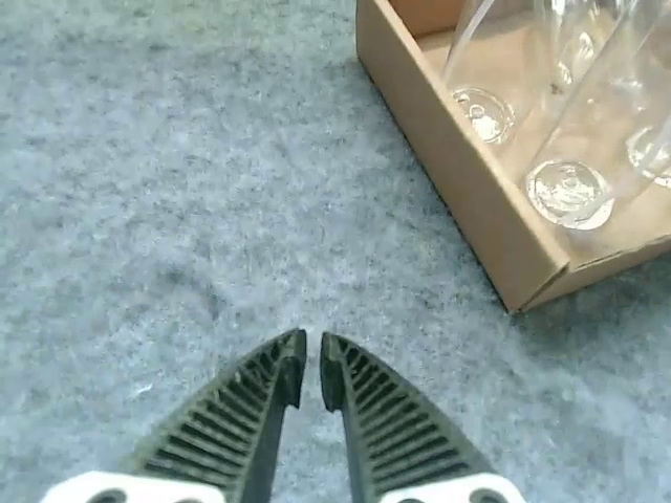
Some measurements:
- Distance of the box wall at (440, 158) from the lens? Reply in plain English.
- That's 191 mm.
- Depth-wise, how much farther is point (603, 346) than point (256, 418)? Reply in plain English.
- Around 84 mm, I think.
- camera distance: point (152, 484) less than point (165, 288)?
- yes
- Give me the depth of point (624, 125). Reply in plain English.
- It's roughly 227 mm from the lens.
